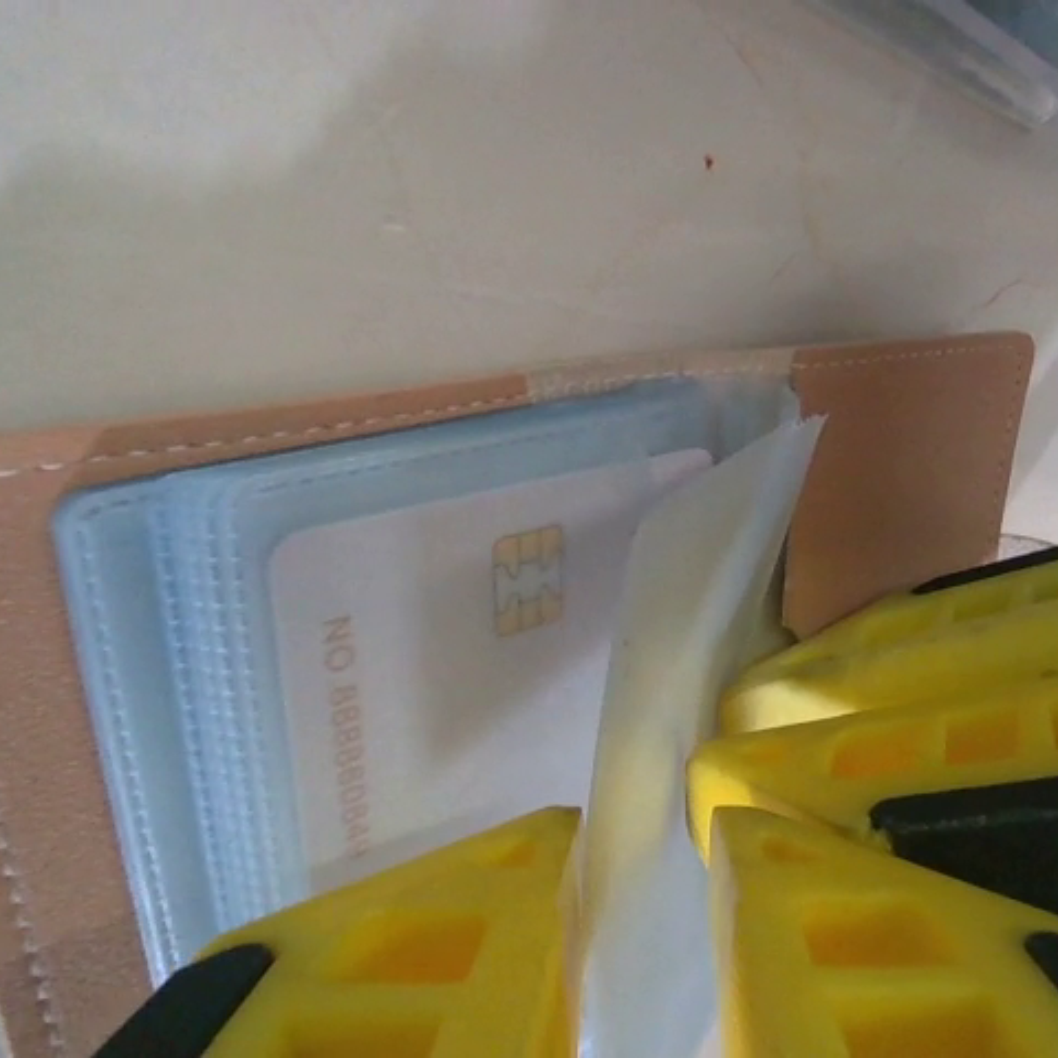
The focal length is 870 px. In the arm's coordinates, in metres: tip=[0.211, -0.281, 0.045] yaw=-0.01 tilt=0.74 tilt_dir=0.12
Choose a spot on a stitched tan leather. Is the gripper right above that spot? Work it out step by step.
Stitched tan leather: pixel (909, 474)
Spot straight below the gripper: (556, 781)
Gap right in the picture: about 0.077 m
Gap up in the picture: about 0.021 m
Picture right, in the arm's axes = (cos(yaw), sin(yaw)) = (cos(-0.01), sin(-0.01)) = (1.000, -0.010)
Picture up, in the arm's axes = (-sin(yaw), cos(yaw)) = (0.010, 1.000)
Move = gap right * picture right + gap up * picture up = 0.077 * (1.000, -0.010) + 0.021 * (0.010, 1.000) = (0.077, 0.020) m
Goal = tip + move = (0.211, -0.281) + (0.077, 0.020) = (0.288, -0.261) m
Length of the move = sqrt(0.077^2 + 0.020^2) = 0.080 m
Lined up (within 0.02 m)? 0.080 >= 0.02, so no
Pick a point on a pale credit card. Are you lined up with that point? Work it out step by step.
Pale credit card: pixel (444, 627)
Spot straight below the gripper: (556, 781)
Gap right in the picture: about -0.011 m
Gap up in the picture: about 0.025 m
Picture right, in the arm's axes = (cos(yaw), sin(yaw)) = (cos(-0.01), sin(-0.01)) = (1.000, -0.010)
Picture up, in the arm's axes = (-sin(yaw), cos(yaw)) = (0.010, 1.000)
Move = gap right * picture right + gap up * picture up = -0.011 * (1.000, -0.010) + 0.025 * (0.010, 1.000) = (-0.011, 0.025) m
Goal = tip + move = (0.211, -0.281) + (-0.011, 0.025) = (0.200, -0.256) m
Length of the move = sqrt((-0.011)^2 + 0.025^2) = 0.027 m
Lined up (within 0.02 m)? 0.027 >= 0.02, so no
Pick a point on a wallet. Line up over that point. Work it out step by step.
Wallet: pixel (126, 571)
Spot straight below the gripper: (556, 781)
Gap right in the picture: about -0.038 m
Gap up in the picture: about 0.038 m
Picture right, in the arm's axes = (cos(yaw), sin(yaw)) = (cos(-0.01), sin(-0.01)) = (1.000, -0.010)
Picture up, in the arm's axes = (-sin(yaw), cos(yaw)) = (0.010, 1.000)
Move = gap right * picture right + gap up * picture up = -0.038 * (1.000, -0.010) + 0.038 * (0.010, 1.000) = (-0.038, 0.038) m
Goal = tip + move = (0.211, -0.281) + (-0.038, 0.038) = (0.173, -0.243) m
Length of the move = sqrt((-0.038)^2 + 0.038^2) = 0.054 m
Lined up already (within 0.02 m)? 0.054 >= 0.02, so no
